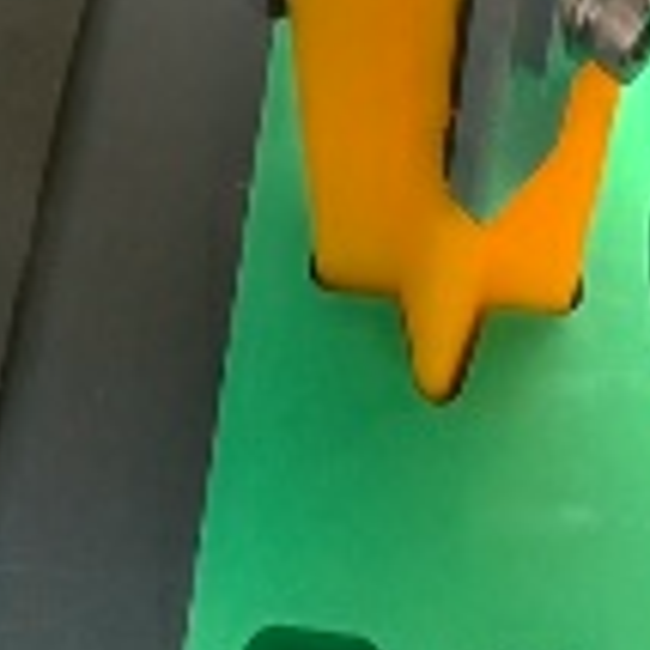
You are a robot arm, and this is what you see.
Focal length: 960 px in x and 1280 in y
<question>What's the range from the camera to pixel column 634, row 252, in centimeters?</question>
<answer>18 cm.</answer>
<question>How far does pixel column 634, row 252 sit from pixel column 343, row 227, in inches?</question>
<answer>2 in.</answer>
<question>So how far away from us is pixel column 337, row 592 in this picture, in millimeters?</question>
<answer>162 mm.</answer>
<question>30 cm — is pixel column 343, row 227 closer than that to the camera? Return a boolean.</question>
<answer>True</answer>
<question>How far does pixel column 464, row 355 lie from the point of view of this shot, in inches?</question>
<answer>7 in.</answer>
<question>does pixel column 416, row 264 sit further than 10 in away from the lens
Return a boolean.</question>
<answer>False</answer>
